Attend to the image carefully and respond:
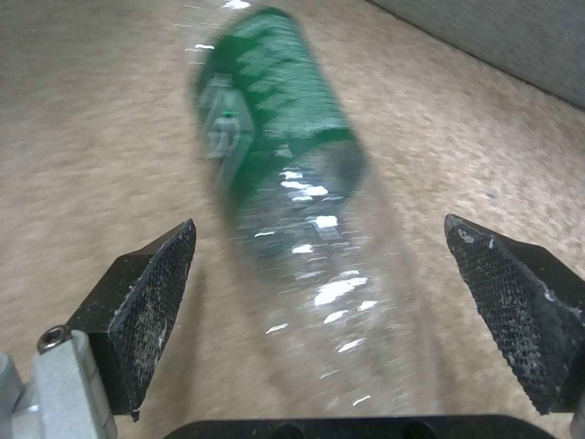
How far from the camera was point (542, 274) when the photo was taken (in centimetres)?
7.9

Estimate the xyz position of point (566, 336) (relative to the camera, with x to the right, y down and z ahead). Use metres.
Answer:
(0.065, 0.021, 0.070)

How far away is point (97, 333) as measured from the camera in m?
0.067

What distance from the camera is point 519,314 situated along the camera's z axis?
0.082m

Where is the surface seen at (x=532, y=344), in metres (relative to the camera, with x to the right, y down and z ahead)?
(0.063, 0.025, 0.078)

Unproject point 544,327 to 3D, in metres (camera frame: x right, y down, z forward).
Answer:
(0.063, 0.021, 0.074)

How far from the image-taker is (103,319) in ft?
0.228

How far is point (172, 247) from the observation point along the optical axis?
9.9cm

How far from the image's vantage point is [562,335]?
0.071m

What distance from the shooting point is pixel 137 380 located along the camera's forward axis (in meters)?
0.078

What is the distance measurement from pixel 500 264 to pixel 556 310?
1.9cm

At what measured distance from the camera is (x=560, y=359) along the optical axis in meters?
0.071

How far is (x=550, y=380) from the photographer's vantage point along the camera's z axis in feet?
0.241
